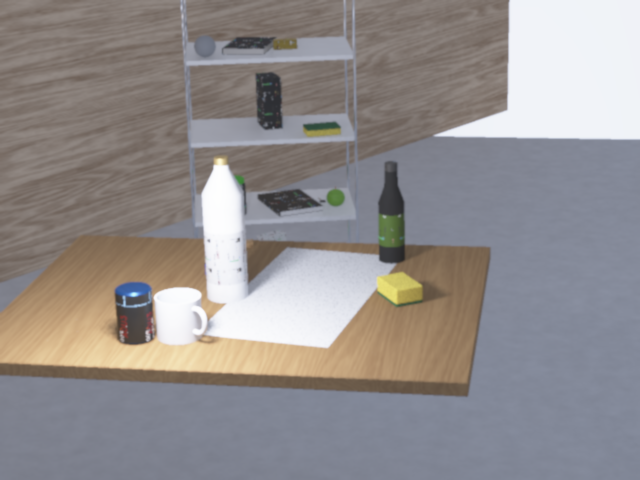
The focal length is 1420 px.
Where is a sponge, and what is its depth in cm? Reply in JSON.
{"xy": [399, 289], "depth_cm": 298.6}
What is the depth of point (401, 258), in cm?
326.1
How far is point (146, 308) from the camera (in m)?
2.82
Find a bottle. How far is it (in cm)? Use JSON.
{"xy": [224, 235], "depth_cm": 299.5}
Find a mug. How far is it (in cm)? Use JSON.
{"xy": [179, 316], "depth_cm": 281.1}
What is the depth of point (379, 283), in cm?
305.8
